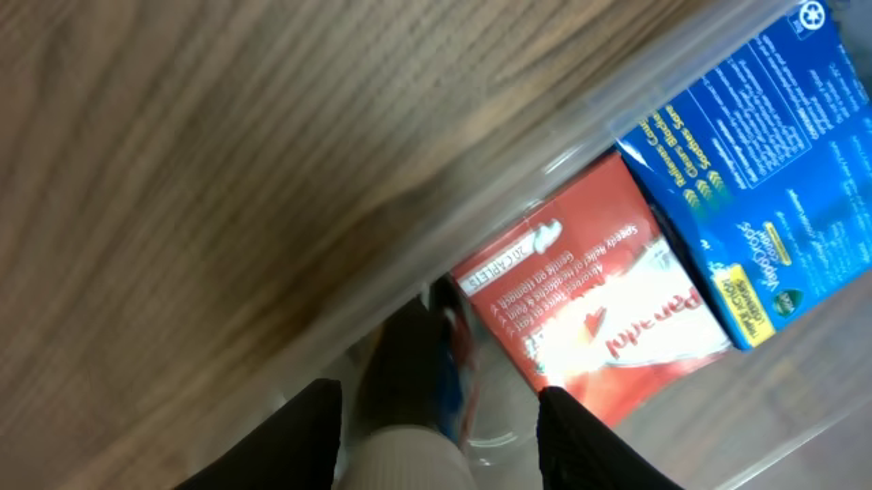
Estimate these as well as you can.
How far forward of the tool tip is the blue box seen at (745,157), along the tool axis? A rough figure will do. Tell me briefly.
0.07 m more.
Q: lateral offset of the red box seen at (582,293) from the end effector's fingertips. A rough figure will do. Tell me briefly.
Best guess: 0.05 m to the right.
After going 0.03 m forward, am I still short of the red box seen at (582,293)? Answer yes or no.
yes
Sideways move to line up with the blue box seen at (745,157), please. A rough figure will do. Tell me briefly.
Probably 0.10 m to the right.
From the end effector's own viewpoint, up or down to point at the blue box seen at (745,157)? Tell me briefly.
Up in the wrist-cam view.
